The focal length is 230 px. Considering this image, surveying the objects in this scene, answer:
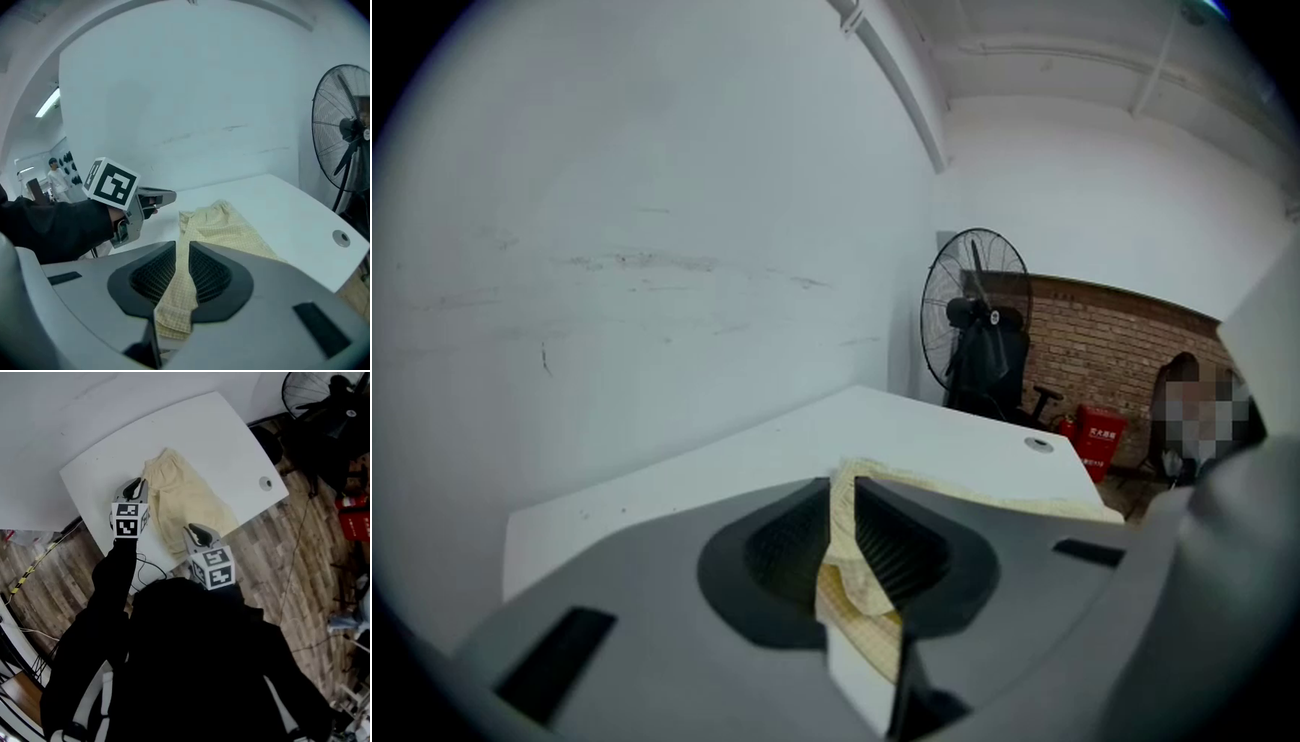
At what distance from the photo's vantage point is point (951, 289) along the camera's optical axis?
2.885 ft

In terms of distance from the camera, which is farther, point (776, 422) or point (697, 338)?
point (776, 422)

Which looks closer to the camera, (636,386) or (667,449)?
(636,386)

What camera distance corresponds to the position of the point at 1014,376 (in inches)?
49.99

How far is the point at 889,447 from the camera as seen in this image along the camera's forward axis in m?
0.38

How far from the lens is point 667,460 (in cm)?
29.2

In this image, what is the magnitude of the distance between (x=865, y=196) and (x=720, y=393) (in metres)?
0.69

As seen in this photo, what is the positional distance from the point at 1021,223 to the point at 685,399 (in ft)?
6.43

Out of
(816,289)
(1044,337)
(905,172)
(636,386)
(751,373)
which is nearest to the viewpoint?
(636,386)

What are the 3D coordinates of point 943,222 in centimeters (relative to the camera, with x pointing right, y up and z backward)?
(76.0, 106.2, -134.9)

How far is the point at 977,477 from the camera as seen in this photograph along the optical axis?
297 millimetres

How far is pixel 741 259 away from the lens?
0.34 m

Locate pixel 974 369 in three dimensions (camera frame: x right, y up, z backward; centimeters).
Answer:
(69.5, 0.4, -103.5)

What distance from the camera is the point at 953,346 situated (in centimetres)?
94.0

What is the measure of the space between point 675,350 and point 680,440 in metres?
0.14

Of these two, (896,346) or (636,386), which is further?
(896,346)

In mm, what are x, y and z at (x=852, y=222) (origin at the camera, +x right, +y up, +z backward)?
(47, 422, -575)

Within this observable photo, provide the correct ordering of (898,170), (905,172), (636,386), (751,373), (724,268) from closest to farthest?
(636,386) → (724,268) → (751,373) → (898,170) → (905,172)

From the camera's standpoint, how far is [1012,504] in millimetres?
223

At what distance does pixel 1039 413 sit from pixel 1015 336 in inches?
21.18

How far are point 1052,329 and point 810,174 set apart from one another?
1.85 metres

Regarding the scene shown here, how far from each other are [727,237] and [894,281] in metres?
0.70

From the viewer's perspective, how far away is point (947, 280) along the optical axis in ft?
2.76
